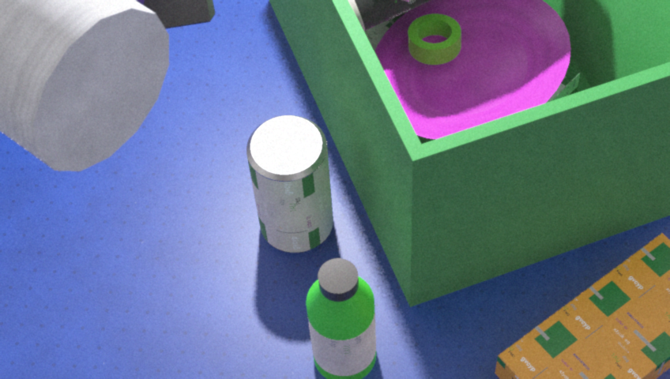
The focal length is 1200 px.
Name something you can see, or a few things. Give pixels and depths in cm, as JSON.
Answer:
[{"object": "plate", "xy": [486, 66], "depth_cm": 109.1}]

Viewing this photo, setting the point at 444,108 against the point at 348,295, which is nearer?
the point at 348,295

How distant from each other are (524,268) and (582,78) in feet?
0.717

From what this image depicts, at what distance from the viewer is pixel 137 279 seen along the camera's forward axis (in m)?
1.049

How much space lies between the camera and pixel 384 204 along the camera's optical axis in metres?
0.987

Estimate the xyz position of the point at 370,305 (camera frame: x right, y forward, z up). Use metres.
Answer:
(0.027, 0.914, -0.088)

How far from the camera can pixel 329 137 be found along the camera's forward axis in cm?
112.4

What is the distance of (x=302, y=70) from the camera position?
3.823 feet

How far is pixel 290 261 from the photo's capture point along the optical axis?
1.052 m

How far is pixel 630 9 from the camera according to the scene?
1004 mm

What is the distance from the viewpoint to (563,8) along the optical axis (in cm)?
114.2

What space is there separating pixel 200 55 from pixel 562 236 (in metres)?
0.406

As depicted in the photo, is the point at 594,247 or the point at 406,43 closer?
the point at 594,247

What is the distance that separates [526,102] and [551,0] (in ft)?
0.554

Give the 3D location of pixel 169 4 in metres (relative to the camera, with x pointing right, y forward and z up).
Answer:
(-0.099, 0.714, 0.111)

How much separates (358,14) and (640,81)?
294 millimetres

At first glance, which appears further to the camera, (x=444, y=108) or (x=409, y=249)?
(x=444, y=108)

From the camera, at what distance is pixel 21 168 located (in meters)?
1.120
